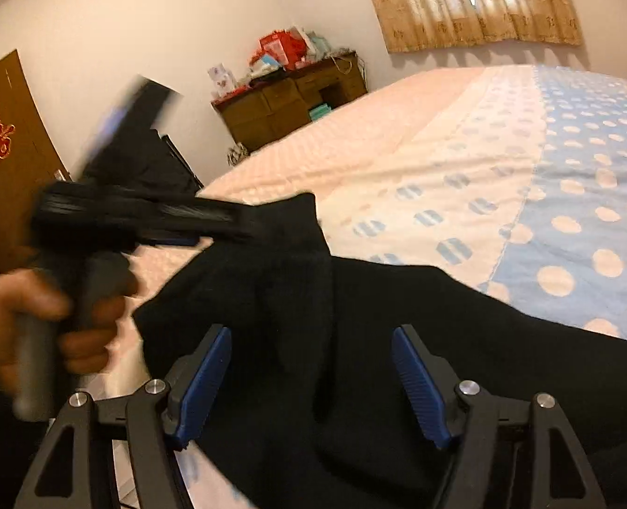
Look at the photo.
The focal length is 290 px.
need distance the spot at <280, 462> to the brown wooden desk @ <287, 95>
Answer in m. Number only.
2.022
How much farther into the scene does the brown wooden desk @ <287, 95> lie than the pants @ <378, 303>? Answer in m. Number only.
1.555
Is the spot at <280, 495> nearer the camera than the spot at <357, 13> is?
Yes.
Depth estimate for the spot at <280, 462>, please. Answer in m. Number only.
0.122
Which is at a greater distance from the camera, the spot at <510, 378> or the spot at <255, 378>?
spot at <255, 378>
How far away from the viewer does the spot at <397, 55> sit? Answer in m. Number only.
1.775
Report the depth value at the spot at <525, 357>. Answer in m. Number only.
0.114
